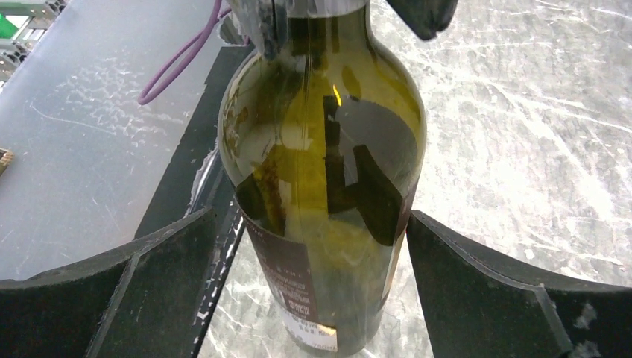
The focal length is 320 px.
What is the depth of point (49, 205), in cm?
39.3
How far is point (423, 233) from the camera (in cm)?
12.3
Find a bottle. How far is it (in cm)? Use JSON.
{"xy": [321, 127], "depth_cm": 8.5}
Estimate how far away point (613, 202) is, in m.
0.266
